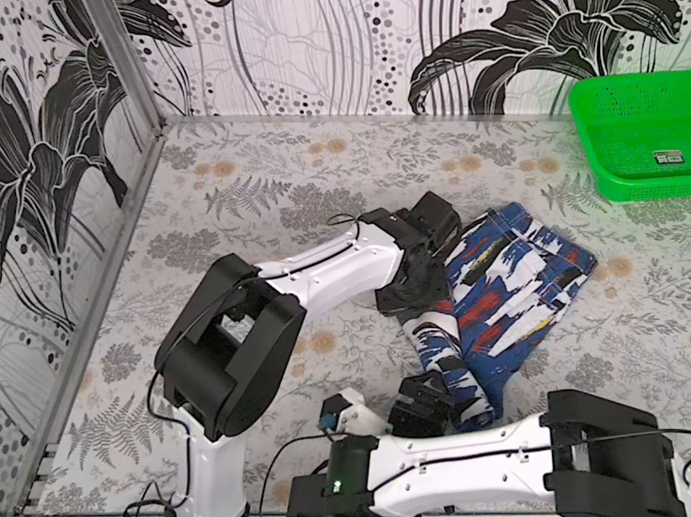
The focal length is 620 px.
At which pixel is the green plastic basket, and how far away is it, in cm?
(646, 135), 120.2 cm
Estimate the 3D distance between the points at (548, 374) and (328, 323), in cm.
34.2
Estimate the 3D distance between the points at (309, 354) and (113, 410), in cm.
28.2
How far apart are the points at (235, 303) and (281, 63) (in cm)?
71.4
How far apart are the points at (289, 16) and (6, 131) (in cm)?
47.7
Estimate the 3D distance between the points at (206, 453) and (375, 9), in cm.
77.4
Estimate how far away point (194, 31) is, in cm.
111.2
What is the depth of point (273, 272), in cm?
54.5
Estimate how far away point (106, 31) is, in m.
1.077
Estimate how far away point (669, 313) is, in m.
0.966
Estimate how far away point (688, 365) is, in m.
0.910
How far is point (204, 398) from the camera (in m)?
0.501
